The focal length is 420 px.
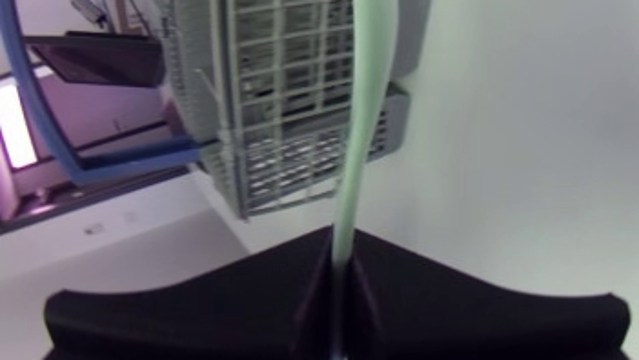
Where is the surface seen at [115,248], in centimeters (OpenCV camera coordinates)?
(-144.4, 51.9, 267.4)

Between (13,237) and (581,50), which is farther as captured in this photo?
(13,237)

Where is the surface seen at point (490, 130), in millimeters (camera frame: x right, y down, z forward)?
(88, -24, 199)

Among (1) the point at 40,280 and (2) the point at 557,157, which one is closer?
(2) the point at 557,157

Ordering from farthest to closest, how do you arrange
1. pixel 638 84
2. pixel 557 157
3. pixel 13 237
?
pixel 13 237 → pixel 557 157 → pixel 638 84

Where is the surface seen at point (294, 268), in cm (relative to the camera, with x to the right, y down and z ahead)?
(-0.5, 1.6, 7.2)

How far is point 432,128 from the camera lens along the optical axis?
23.9 cm

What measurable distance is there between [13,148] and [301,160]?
475.4 centimetres

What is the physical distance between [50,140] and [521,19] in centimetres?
25.7

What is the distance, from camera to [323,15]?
0.539ft

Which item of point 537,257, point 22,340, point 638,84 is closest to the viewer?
point 638,84

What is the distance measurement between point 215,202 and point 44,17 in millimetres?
2141

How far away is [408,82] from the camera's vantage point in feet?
0.793

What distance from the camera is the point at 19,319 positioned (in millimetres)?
2093

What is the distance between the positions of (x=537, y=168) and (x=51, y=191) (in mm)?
4617

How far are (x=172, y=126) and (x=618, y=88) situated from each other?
4.218 feet

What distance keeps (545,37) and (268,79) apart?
122mm

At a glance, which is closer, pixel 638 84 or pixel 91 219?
pixel 638 84

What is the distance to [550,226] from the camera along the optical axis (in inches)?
7.21

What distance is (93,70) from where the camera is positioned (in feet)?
3.614

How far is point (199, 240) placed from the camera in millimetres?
2730

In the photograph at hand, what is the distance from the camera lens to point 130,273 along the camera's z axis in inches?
97.20

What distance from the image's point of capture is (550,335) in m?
0.039
